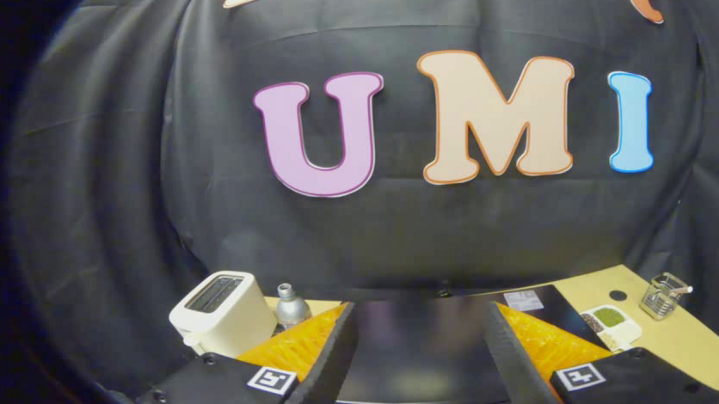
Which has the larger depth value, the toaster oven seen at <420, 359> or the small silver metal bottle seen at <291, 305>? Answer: The small silver metal bottle
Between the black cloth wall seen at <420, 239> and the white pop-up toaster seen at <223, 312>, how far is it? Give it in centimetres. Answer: 46.6 cm
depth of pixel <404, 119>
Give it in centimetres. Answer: 55.2 cm
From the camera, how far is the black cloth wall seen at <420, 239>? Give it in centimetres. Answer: 64.2 cm
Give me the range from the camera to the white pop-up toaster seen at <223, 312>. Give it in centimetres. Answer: 41.3 cm
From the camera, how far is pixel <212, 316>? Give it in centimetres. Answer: 39.4 cm
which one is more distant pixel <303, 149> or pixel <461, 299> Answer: Pixel <303, 149>
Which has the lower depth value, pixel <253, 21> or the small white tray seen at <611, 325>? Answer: The small white tray seen at <611, 325>
